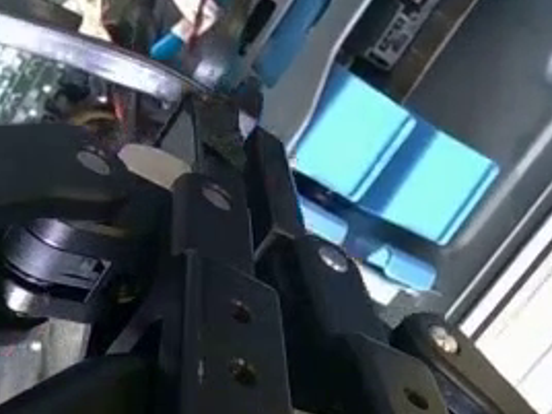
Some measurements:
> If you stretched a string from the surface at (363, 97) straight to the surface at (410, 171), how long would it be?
about 2.7cm
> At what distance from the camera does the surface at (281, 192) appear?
about 13.8cm
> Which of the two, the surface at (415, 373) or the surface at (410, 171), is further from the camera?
the surface at (410, 171)
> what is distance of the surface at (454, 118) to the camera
about 26.1cm
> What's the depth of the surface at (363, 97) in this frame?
about 19.4cm
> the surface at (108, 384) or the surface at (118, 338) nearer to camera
the surface at (108, 384)
